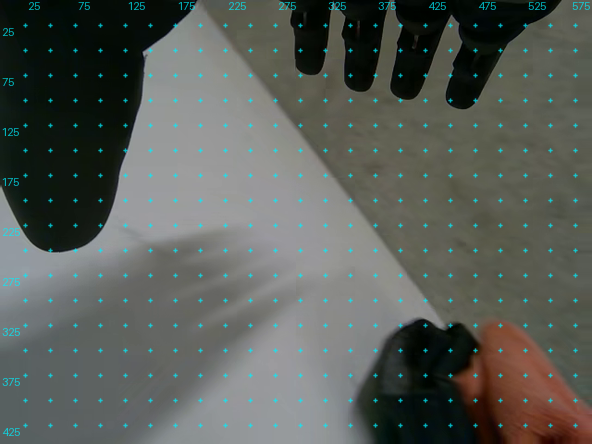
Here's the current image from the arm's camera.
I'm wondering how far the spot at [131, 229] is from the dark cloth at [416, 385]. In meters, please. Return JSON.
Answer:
{"value_m": 0.25}
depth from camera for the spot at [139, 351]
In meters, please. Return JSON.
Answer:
{"value_m": 0.19}
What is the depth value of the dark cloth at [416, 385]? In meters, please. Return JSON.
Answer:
{"value_m": 0.29}
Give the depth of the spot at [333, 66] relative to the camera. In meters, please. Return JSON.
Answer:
{"value_m": 0.69}
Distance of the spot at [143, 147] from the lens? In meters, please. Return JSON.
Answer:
{"value_m": 0.31}
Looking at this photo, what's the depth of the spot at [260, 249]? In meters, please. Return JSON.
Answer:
{"value_m": 0.34}
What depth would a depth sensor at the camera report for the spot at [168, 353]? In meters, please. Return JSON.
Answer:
{"value_m": 0.20}
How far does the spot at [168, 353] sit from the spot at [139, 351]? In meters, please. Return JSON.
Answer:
{"value_m": 0.02}
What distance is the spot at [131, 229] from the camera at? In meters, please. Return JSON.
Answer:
{"value_m": 0.24}
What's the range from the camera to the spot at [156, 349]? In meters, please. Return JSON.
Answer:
{"value_m": 0.20}
